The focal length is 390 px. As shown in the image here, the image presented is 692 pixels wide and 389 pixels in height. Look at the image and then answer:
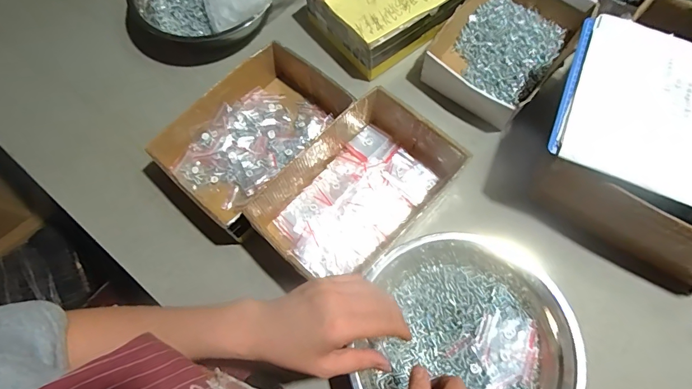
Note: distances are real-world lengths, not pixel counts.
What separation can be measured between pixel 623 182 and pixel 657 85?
147 millimetres

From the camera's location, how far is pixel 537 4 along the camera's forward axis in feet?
2.193

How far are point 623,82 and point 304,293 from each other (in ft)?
1.483

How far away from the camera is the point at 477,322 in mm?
482

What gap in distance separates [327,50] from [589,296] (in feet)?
1.829

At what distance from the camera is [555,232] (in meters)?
0.550

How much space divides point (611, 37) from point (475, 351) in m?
0.423

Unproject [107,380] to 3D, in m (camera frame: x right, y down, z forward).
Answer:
(-0.149, 0.116, 0.246)

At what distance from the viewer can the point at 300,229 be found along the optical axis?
1.772ft

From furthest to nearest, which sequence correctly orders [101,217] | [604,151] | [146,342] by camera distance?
[101,217] → [604,151] → [146,342]

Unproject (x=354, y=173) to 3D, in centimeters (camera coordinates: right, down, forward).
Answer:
(1.2, -3.1, 56.5)

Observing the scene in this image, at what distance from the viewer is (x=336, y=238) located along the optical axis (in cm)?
53.7

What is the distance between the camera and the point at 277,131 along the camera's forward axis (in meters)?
0.605

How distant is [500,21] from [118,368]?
691mm

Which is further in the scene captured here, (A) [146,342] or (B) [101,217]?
(B) [101,217]

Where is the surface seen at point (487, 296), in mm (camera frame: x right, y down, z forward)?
(176, 128, 492)

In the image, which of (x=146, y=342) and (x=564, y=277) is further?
(x=564, y=277)

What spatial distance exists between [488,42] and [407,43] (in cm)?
13.4

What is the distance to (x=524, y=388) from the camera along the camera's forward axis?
0.453 m

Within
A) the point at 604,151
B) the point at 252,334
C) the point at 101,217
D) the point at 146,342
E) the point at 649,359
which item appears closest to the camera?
the point at 146,342

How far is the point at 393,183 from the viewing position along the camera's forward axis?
1.843ft

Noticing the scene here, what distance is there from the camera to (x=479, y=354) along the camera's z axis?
18.47 inches

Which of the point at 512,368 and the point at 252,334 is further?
the point at 512,368
